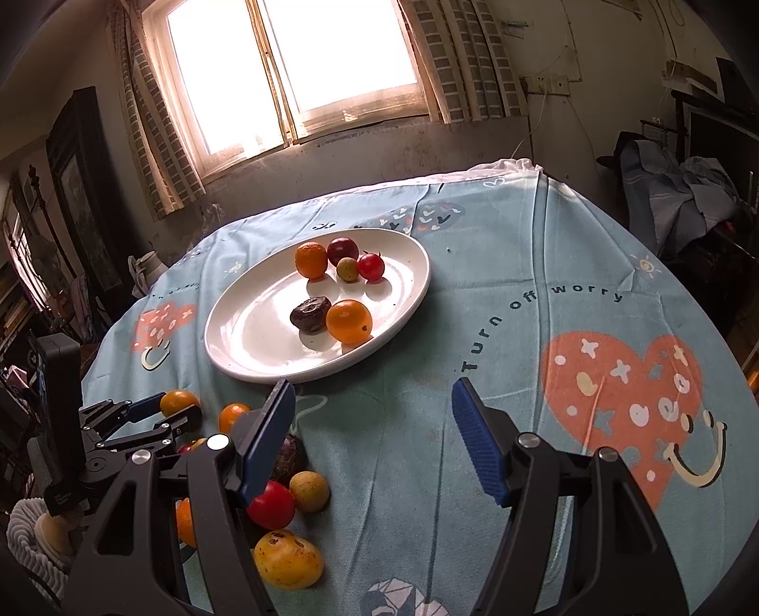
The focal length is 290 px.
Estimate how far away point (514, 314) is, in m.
0.22
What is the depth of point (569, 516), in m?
0.10
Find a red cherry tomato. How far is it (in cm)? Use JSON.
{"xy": [273, 510], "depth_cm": 12.5}
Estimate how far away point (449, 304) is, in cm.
25.9
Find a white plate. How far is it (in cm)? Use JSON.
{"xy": [254, 343], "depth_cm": 29.2}
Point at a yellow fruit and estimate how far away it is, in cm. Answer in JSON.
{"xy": [309, 488], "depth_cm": 14.6}
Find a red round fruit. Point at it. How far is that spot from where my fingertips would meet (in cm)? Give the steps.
Where the fingertips would meet: at (378, 389), depth ≈ 12.9 cm
Red round fruit: at (344, 247), depth ≈ 34.8 cm
Ahead = object depth − fingertip depth = 34.8 − 12.9 = 21.9 cm
Right of the fingertips ≈ -3.9 cm
Down from the fingertips ≈ -11.2 cm
Straight-line distance = √(ahead² + right² + down²) = √(21.9² + (-3.9)² + (-11.2)²) = 24.9 cm
